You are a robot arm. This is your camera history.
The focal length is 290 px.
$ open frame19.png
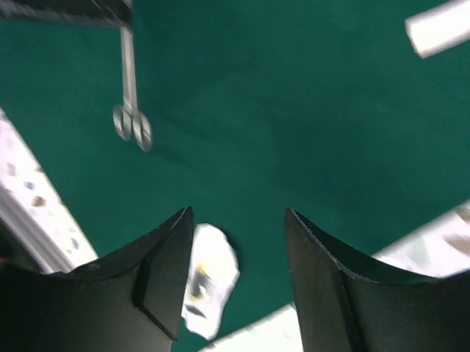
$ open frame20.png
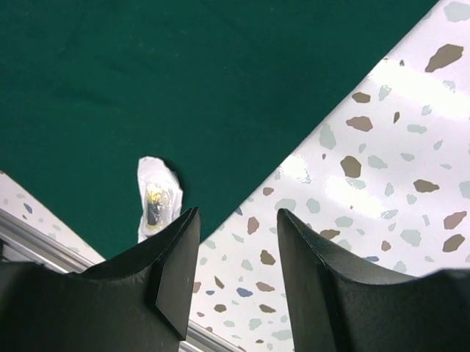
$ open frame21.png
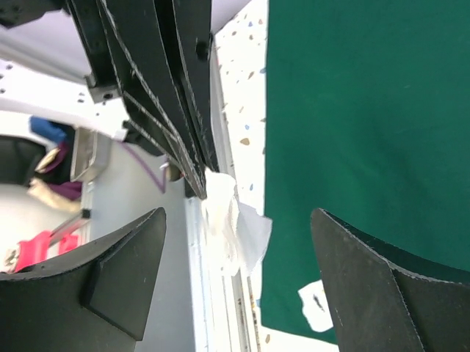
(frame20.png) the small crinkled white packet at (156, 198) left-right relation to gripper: left
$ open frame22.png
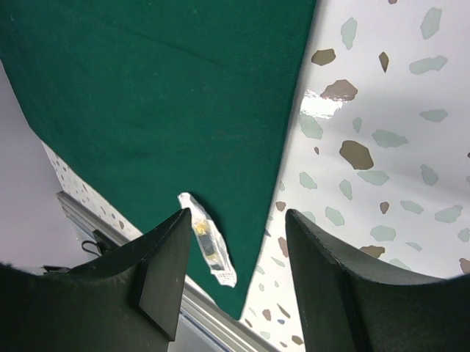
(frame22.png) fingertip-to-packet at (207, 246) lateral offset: left by 3.5 cm
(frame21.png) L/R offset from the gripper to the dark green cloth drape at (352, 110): right by 13.9 cm
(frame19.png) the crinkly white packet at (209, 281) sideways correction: left by 2.9 cm
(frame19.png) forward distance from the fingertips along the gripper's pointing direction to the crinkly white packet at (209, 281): 2.1 cm
